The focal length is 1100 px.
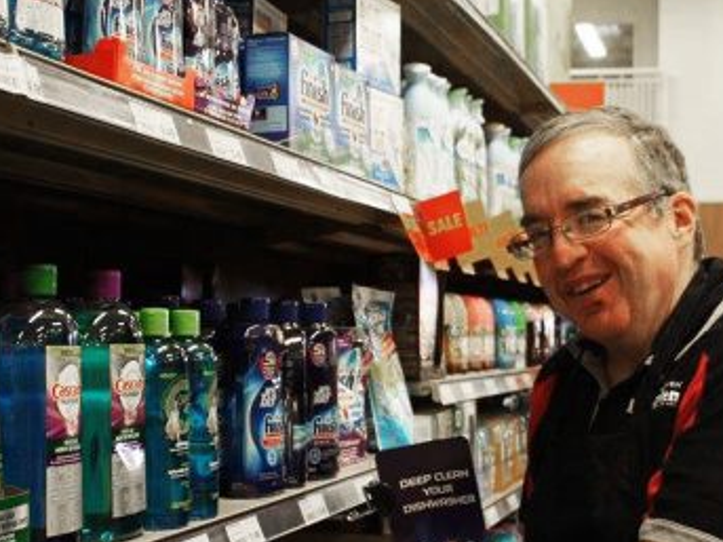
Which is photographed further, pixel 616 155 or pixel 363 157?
pixel 363 157

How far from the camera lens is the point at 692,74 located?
44.6 feet

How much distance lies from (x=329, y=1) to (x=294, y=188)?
1.65 feet

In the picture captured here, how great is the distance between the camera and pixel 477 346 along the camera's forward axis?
3207 mm

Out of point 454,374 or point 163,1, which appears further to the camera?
point 454,374

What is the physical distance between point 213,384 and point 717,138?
12.9 meters

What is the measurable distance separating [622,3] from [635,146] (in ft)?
44.6

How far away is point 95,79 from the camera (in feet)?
4.27

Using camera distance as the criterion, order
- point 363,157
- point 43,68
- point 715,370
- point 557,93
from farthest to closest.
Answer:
1. point 557,93
2. point 363,157
3. point 715,370
4. point 43,68

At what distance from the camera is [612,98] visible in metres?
14.0

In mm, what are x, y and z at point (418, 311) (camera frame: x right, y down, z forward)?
(139, 97, 2685)

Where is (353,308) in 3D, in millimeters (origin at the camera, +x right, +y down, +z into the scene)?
(-18, 83, 2421)

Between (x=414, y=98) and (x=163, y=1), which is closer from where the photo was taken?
(x=163, y=1)

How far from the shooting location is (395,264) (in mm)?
2764

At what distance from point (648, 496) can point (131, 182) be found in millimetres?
1076

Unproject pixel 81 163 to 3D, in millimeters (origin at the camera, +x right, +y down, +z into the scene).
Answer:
(-453, -175, 1838)

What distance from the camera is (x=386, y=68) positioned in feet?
7.85

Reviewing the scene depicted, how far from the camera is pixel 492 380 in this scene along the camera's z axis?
3178 millimetres

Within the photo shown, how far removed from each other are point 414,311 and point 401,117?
1.65 feet

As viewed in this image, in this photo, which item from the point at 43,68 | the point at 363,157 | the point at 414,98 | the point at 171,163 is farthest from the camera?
the point at 414,98

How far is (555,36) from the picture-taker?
4725mm

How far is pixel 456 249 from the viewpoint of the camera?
95.7 inches

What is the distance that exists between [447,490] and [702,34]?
12.9 meters
